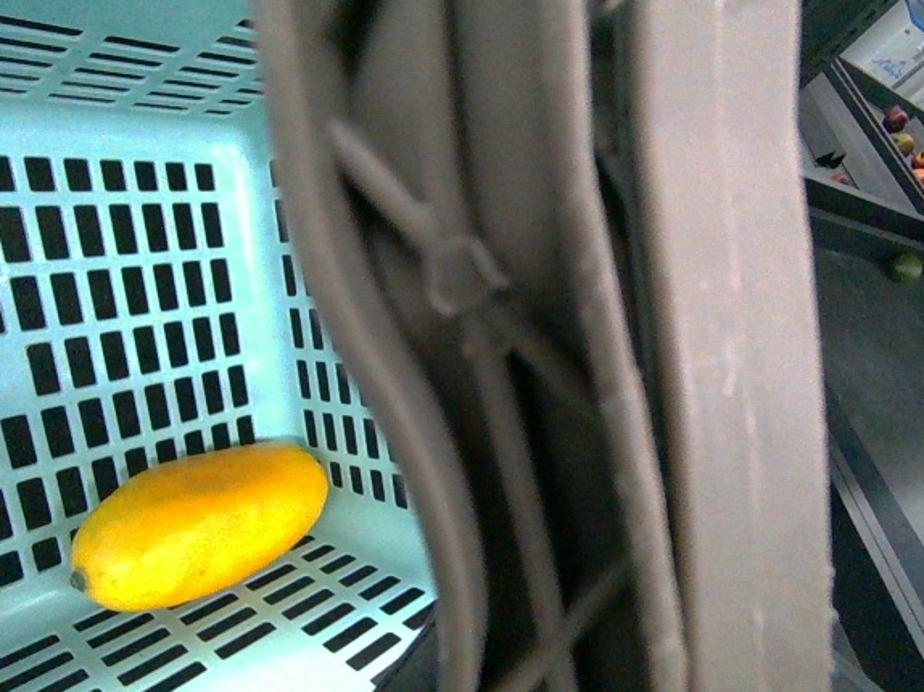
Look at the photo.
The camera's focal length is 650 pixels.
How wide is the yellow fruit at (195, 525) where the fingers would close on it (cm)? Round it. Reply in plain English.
Edge to edge, the yellow fruit at (195, 525) spans 6 centimetres.

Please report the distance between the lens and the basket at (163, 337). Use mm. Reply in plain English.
In this image, the depth of the basket at (163, 337) is roughly 296 millimetres.

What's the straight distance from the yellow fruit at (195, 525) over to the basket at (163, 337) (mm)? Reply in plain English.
A straight line from the yellow fruit at (195, 525) to the basket at (163, 337) would be 92 millimetres long.

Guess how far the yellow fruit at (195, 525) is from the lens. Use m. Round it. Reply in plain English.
Relative to the camera, the yellow fruit at (195, 525) sits at a depth of 0.26 metres.

